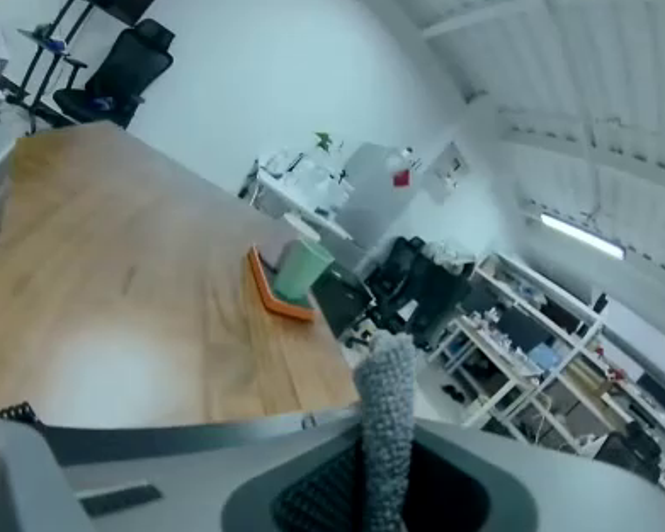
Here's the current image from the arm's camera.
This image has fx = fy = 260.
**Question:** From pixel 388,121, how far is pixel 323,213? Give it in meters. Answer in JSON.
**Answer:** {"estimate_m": 1.46}

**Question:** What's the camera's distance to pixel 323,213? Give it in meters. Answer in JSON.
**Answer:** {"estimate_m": 1.58}

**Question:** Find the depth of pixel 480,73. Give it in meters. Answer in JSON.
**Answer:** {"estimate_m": 2.01}

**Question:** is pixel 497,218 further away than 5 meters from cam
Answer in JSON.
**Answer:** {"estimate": false}

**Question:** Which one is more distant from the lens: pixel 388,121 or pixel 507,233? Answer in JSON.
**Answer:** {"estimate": "pixel 507,233"}

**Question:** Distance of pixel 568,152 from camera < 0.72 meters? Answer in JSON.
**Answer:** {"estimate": false}

